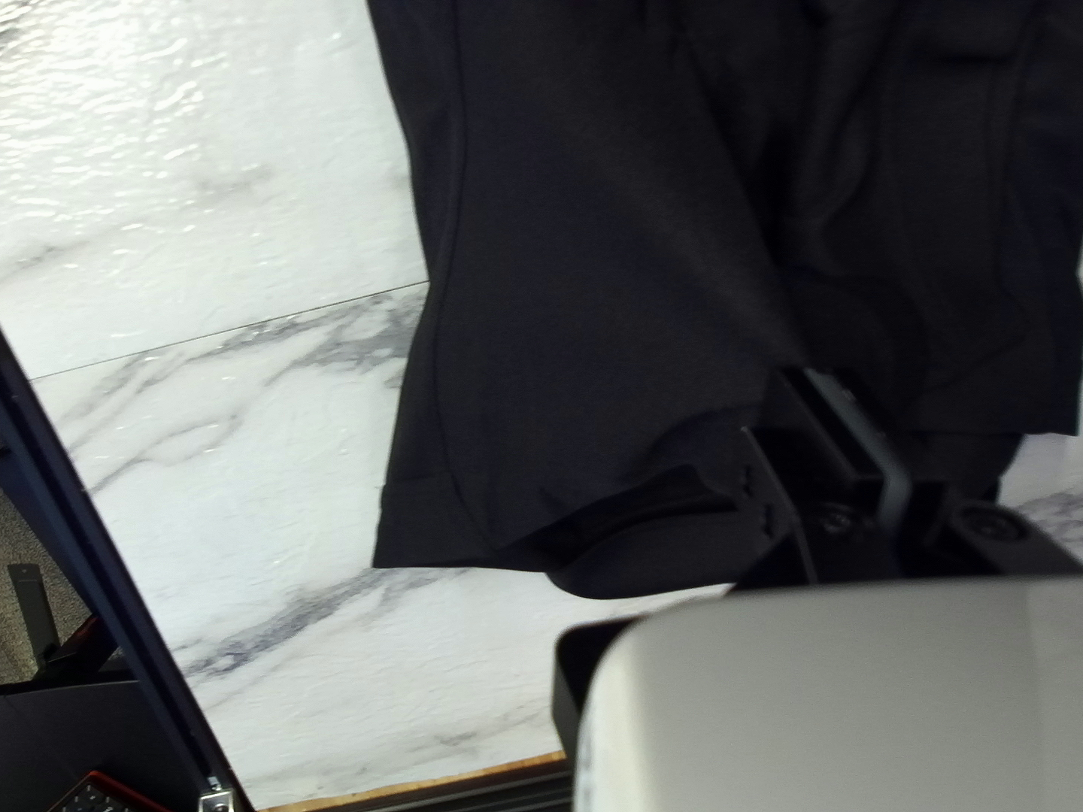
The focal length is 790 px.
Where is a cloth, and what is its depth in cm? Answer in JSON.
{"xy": [747, 187], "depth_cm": 29.6}
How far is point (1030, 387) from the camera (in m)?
0.32
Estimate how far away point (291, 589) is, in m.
0.38
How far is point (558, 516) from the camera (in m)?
0.31
